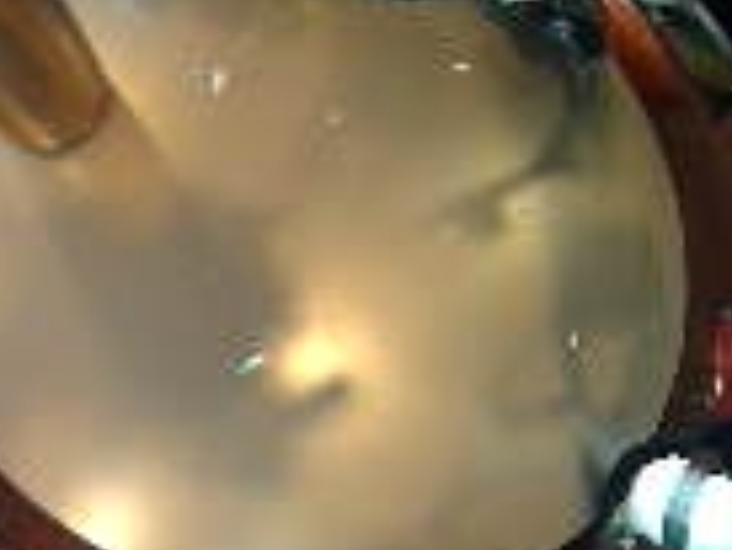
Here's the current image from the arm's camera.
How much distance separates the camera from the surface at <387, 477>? 31.3 cm
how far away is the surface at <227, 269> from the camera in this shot 29.9 cm
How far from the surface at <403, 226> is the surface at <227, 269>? 14.2 cm
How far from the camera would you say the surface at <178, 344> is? 27.6 cm
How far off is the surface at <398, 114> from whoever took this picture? 37.2 cm
